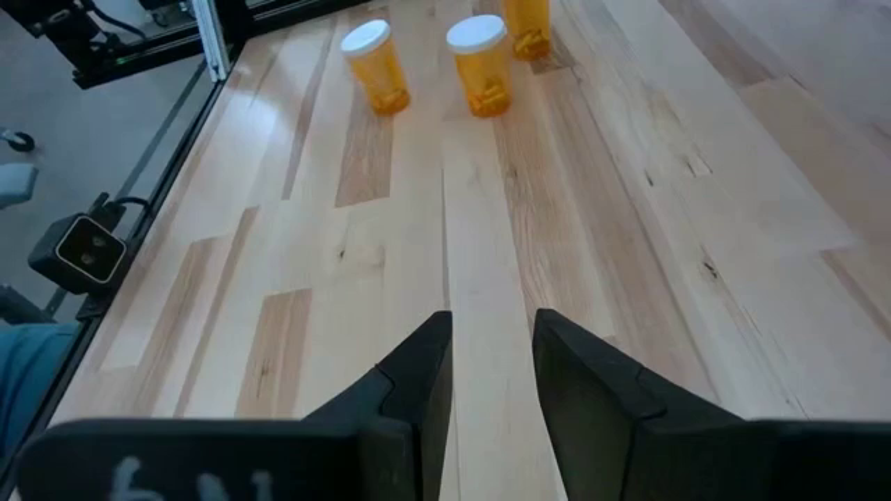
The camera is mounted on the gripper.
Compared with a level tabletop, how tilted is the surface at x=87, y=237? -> 85°
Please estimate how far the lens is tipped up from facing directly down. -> 43°
